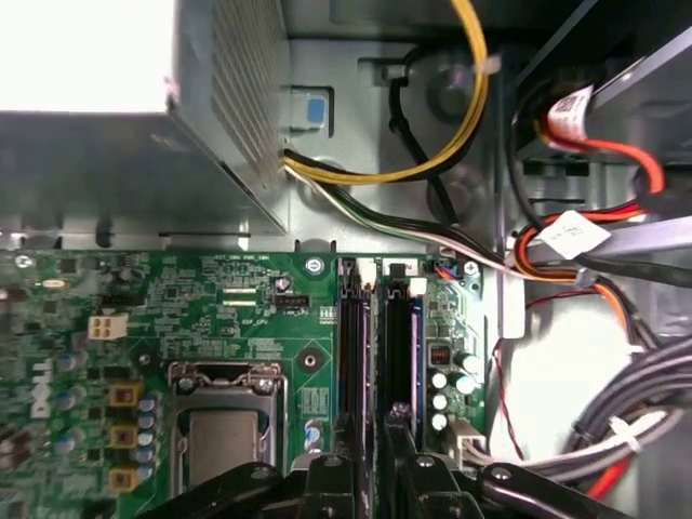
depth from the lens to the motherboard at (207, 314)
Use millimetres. 196 millimetres
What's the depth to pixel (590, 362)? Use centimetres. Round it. 22 centimetres
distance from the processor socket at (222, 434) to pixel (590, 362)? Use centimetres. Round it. 18 centimetres
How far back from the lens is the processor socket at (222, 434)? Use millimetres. 188 millimetres
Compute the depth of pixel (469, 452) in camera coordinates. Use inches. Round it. 7 inches
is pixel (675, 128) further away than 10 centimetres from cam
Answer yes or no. yes
